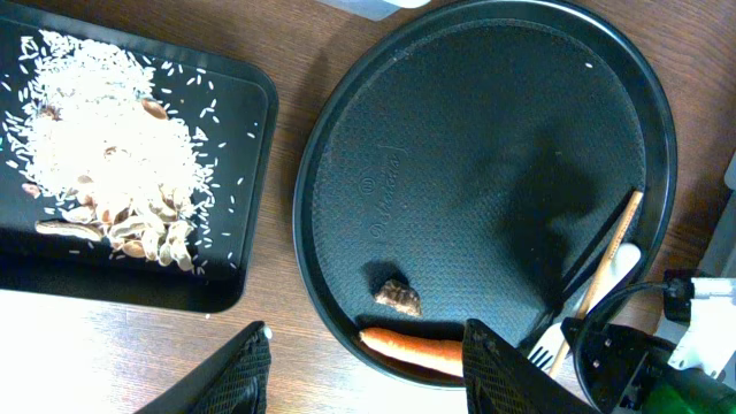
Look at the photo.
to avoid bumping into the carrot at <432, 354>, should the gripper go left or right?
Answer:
Left
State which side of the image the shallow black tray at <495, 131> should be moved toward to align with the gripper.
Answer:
Left
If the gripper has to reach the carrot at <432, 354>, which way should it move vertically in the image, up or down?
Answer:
Down
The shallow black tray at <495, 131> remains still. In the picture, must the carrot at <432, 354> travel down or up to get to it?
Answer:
Up
